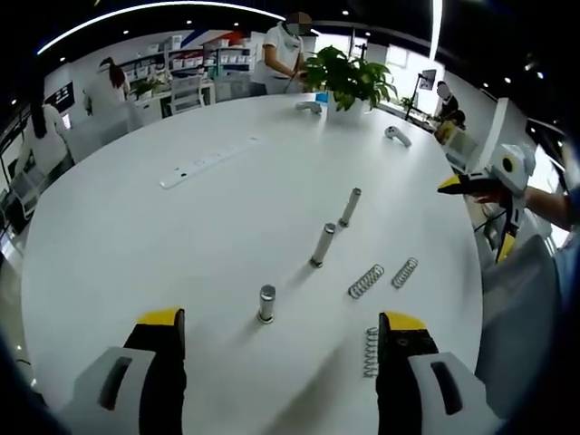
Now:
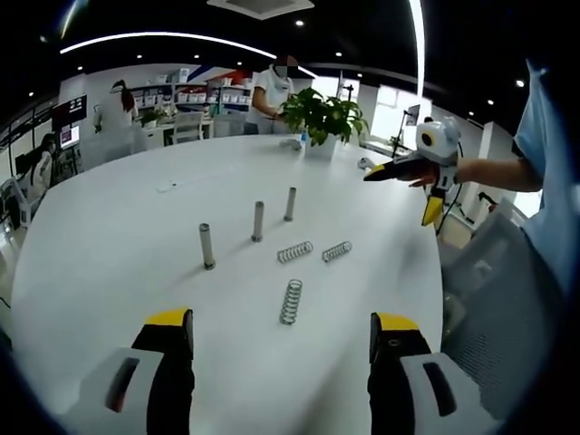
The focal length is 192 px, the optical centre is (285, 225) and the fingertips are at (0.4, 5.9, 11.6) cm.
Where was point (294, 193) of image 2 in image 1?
[357, 196]
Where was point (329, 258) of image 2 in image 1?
[400, 284]
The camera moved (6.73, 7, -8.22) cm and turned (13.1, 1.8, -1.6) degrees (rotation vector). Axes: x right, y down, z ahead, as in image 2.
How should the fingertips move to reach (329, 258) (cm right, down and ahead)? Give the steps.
Same point in image 1: (400, 284)
Lens distortion: too large to triangulate
Depth ≈ 25.6 cm
Right of the camera ≈ 6.1 cm
Down from the camera ≈ 4.6 cm
From the fingertips = (right, down, depth) − fingertips = (6.1, 4.6, 25.6) − (0.4, 5.9, 11.6) = (5.7, -1.3, 14.0) cm
Between the fingers? no
